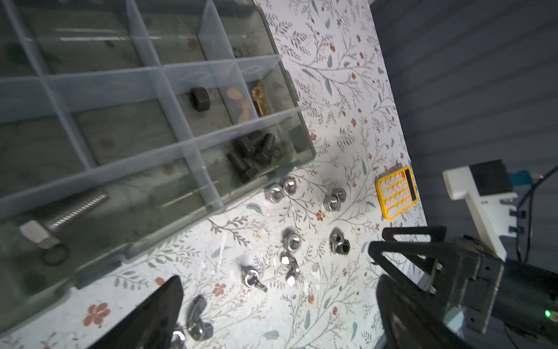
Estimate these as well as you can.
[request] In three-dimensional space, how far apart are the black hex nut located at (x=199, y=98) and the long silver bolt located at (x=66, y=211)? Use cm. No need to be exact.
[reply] Roughly 15 cm
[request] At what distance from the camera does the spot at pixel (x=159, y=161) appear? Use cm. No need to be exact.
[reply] Roughly 19 cm
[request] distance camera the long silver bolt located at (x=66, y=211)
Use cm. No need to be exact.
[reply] Roughly 15 cm
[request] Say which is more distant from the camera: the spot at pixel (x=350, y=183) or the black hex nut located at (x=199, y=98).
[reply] The spot at pixel (x=350, y=183)
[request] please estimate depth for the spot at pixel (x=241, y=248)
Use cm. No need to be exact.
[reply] Roughly 25 cm
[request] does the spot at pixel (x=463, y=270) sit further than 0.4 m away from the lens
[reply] No
